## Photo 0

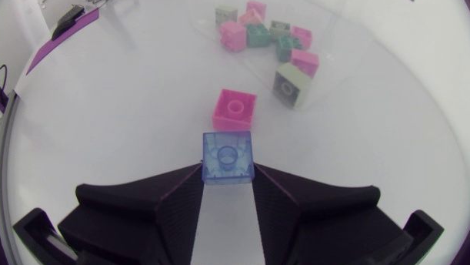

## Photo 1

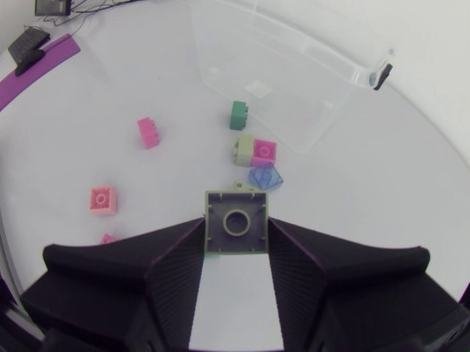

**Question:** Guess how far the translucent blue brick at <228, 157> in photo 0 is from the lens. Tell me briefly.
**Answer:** About 0.101 metres.

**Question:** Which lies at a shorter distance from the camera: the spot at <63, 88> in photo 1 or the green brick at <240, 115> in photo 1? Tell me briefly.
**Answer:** The green brick at <240, 115> in photo 1 is the nearer one.

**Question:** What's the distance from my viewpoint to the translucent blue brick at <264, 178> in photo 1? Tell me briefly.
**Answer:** Maybe 0.275 metres.

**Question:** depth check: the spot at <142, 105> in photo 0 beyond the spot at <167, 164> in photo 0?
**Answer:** Yes

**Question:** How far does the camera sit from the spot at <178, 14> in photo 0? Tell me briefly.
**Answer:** Somewhere near 0.285 metres.

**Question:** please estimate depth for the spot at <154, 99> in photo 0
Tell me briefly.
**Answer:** 0.171 metres.

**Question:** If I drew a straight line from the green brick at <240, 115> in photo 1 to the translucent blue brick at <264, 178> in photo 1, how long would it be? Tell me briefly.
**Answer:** I'd say 0.099 metres.

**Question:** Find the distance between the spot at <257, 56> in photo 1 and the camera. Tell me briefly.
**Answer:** Its depth is about 0.234 metres.

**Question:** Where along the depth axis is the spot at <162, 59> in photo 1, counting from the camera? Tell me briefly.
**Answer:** Looks like 0.414 metres.

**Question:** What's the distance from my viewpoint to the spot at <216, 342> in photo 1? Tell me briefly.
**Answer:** Close to 0.196 metres.

